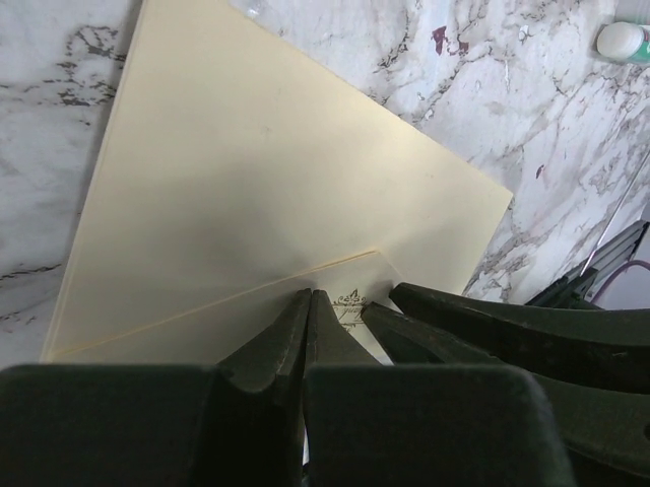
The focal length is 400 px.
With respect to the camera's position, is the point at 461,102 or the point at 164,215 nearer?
the point at 164,215

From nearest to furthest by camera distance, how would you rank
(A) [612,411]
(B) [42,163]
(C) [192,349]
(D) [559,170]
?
(B) [42,163]
(A) [612,411]
(C) [192,349]
(D) [559,170]

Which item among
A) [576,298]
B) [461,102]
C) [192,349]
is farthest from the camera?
[576,298]

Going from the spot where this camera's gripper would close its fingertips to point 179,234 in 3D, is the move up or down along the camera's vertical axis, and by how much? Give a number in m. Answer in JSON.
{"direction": "up", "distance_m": 0.022}

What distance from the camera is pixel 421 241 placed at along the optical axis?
192 millimetres

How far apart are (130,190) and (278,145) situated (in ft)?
0.140

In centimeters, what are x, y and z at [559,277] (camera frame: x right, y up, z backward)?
(24.4, -3.1, -41.9)

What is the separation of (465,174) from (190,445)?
0.617ft

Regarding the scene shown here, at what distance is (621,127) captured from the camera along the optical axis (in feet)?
1.104

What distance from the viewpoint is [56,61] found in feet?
0.248

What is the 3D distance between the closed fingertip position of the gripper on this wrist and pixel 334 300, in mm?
21

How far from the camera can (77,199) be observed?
88mm

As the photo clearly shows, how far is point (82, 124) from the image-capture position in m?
0.083

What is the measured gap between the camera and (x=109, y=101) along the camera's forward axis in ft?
0.276

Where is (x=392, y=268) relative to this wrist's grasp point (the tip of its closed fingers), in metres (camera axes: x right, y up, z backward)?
(0.036, 0.010, -0.035)

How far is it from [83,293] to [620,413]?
0.138m

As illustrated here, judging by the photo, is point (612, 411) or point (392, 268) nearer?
point (612, 411)

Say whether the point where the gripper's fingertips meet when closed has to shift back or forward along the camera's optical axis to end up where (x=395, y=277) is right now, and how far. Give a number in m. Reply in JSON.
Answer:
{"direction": "forward", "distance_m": 0.040}

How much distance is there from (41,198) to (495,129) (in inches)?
7.46

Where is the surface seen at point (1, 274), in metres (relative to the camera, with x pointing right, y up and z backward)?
(-0.070, -0.006, -0.085)

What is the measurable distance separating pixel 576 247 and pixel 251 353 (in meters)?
0.423

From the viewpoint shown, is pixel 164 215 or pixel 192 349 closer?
pixel 164 215

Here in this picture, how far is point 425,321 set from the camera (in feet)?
0.604

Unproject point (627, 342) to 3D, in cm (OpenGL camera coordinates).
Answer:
(9.1, -2.9, -11.9)

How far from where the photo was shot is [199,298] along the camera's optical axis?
12.1cm

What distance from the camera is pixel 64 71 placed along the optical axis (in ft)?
0.252

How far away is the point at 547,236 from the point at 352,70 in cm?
27.6
